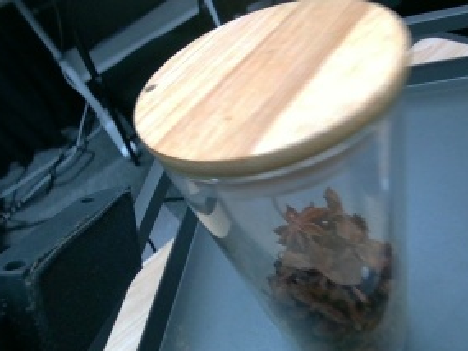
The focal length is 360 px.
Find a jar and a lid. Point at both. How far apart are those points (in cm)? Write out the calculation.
Jar: pixel (271, 132), depth ≈ 7.6 cm
Lid: pixel (278, 84), depth ≈ 8.6 cm
Gap across the image ≈ 1.3 cm
Depth gap = 8.6 - 7.6 = 1.0 cm
Total distance = √(gap across the image² + depth gap²) = √(1.3² + 1.0²) = 1.6 cm
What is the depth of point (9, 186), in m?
1.92
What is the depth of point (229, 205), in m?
0.09
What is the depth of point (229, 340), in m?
0.21
